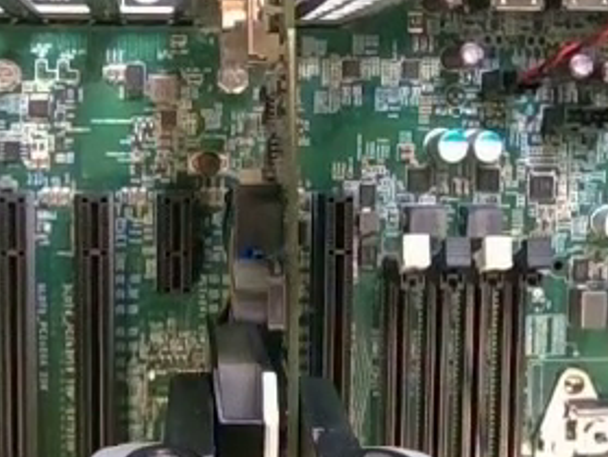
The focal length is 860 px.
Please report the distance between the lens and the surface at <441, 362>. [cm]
23.6

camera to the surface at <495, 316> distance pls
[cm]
23.7

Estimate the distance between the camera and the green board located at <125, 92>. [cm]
21.6

